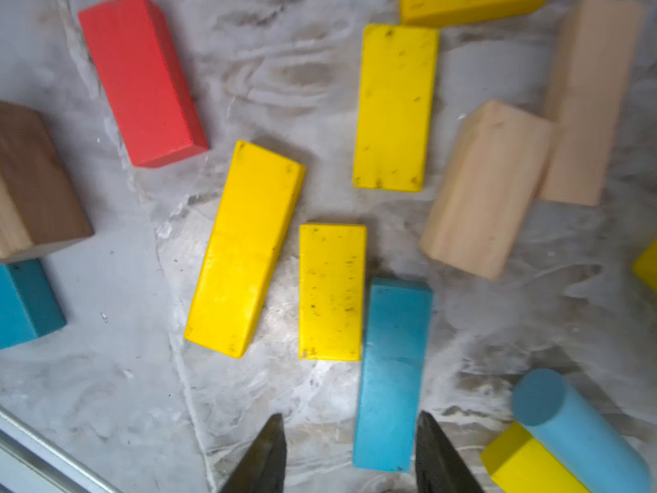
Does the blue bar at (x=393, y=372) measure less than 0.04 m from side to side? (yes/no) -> Yes.
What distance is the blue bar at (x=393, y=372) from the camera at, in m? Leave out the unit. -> 0.145
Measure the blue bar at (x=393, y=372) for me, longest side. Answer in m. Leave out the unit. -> 0.091
